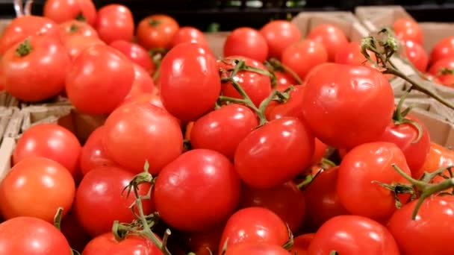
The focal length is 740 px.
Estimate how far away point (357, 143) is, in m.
0.549
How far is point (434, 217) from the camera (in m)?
0.501
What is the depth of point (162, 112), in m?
0.599
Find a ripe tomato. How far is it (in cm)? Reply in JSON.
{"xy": [345, 101], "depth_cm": 52.9}
